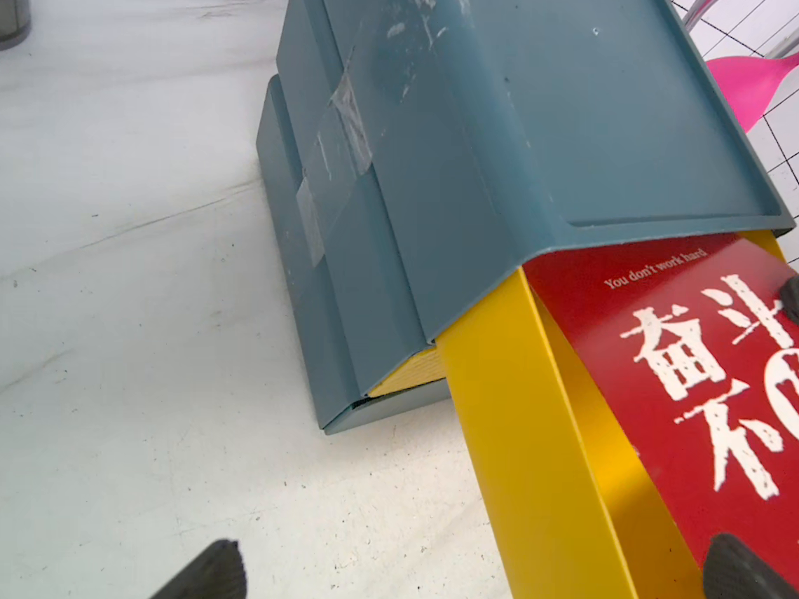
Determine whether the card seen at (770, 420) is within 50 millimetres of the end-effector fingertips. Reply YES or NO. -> NO
